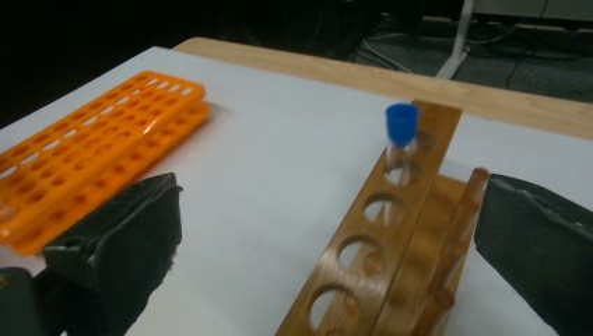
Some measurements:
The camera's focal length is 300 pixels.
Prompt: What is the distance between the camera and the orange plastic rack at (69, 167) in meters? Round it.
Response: 0.29 m.

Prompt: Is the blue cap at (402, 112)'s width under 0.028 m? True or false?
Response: True.

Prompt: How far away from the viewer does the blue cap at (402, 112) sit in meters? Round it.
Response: 0.15 m.

